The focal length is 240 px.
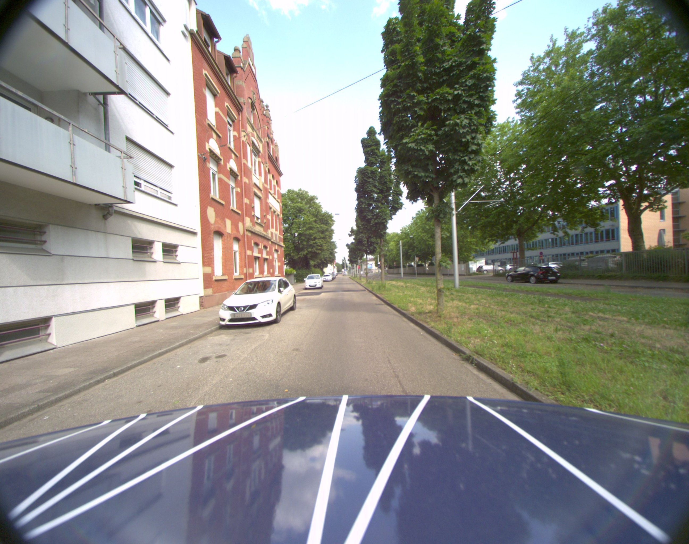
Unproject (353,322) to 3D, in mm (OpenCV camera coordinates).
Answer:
(237, 1577, 7964)

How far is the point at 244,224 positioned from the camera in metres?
16.2

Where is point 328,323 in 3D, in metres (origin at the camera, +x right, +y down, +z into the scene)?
(-0.58, 1.61, 8.03)

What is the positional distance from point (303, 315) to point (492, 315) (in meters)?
6.69

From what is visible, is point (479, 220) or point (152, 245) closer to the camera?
point (152, 245)

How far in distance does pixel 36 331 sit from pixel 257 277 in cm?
1238

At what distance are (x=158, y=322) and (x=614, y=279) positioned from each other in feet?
89.6

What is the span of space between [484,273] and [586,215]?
17.8 m

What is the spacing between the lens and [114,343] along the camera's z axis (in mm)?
6235

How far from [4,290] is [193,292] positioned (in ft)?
19.1

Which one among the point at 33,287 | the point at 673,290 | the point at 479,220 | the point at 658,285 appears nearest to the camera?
the point at 33,287

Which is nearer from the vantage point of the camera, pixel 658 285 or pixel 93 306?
pixel 93 306

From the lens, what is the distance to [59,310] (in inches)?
217

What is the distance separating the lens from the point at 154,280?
8.34 metres

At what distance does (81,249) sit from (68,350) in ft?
8.04

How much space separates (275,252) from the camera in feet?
79.8

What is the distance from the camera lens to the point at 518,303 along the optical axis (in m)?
9.32

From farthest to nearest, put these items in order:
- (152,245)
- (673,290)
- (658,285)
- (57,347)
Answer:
(658,285) > (673,290) > (152,245) > (57,347)

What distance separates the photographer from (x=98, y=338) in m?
6.34

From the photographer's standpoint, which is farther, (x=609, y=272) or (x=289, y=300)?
(x=609, y=272)

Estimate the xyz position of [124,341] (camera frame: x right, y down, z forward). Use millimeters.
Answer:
(-5933, 1787, 6488)

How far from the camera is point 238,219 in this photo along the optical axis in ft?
50.5

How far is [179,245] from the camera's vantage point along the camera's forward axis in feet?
31.8
